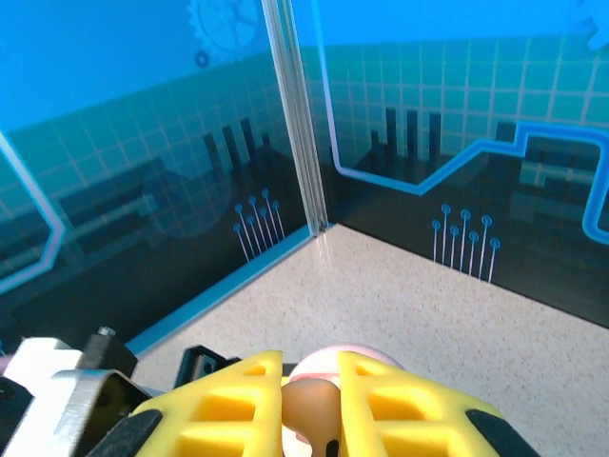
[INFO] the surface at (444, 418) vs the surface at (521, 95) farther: The surface at (521, 95)
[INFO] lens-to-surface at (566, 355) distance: 52.6 cm
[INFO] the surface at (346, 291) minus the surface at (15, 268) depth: 15.6 cm
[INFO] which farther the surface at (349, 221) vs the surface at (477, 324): The surface at (349, 221)
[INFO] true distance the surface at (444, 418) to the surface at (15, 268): 67.9 cm
